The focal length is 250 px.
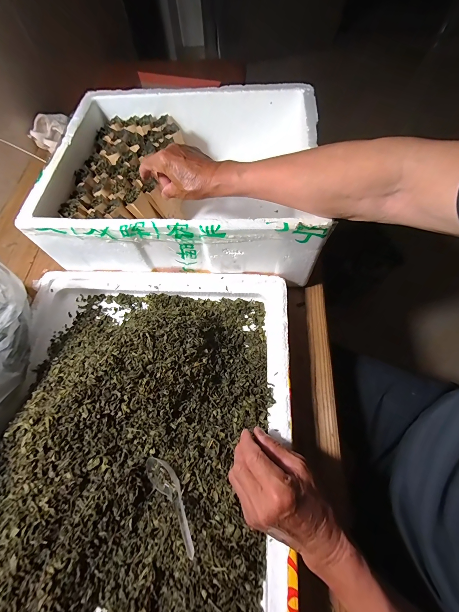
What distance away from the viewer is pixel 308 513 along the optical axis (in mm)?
251

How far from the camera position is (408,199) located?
10.04 inches

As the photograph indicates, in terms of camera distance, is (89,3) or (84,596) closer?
(84,596)

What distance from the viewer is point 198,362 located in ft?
1.206

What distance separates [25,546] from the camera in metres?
0.292

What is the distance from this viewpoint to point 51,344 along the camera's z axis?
442mm

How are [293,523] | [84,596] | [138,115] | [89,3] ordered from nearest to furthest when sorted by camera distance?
[293,523] → [84,596] → [138,115] → [89,3]

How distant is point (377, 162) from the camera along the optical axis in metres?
0.257

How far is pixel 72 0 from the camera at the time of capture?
46.71 inches

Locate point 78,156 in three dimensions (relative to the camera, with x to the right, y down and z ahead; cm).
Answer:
(-28.2, -27.8, 47.2)

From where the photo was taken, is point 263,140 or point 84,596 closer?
point 84,596

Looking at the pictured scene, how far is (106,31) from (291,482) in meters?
1.985

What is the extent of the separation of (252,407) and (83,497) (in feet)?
0.783

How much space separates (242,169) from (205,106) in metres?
0.276

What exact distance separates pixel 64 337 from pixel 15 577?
0.991ft

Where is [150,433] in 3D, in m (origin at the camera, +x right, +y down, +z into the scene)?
(-0.105, 0.168, 0.333)

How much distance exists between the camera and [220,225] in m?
0.351

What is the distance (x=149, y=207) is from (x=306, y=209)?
28.3 cm

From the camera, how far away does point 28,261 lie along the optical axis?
0.546 meters

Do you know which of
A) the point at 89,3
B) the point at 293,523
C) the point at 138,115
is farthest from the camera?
the point at 89,3

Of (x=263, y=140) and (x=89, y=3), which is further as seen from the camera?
(x=89, y=3)

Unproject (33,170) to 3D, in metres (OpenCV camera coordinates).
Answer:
(-0.498, -0.346, 0.643)

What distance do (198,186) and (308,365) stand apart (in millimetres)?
337
